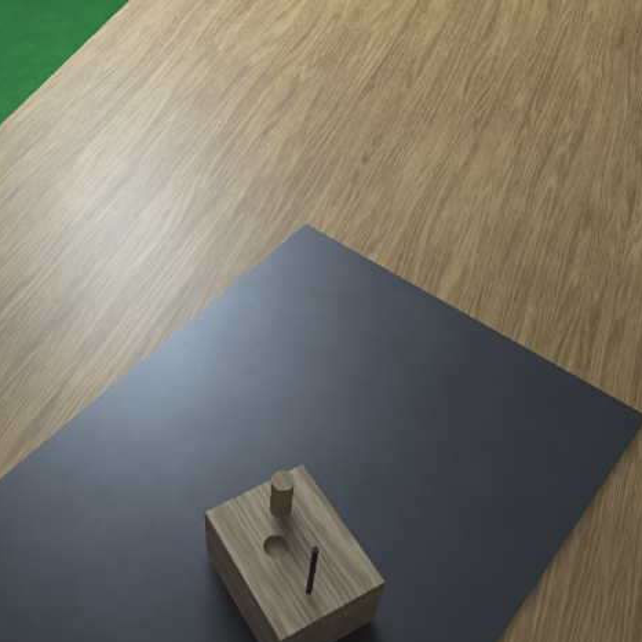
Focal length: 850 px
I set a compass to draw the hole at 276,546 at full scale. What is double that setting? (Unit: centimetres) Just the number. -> 2
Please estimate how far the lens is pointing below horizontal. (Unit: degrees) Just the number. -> 49
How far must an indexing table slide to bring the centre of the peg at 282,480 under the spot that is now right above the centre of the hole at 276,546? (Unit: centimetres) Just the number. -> 3
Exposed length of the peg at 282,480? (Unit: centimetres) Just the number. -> 4
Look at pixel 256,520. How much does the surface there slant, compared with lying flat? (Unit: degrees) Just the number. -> 0
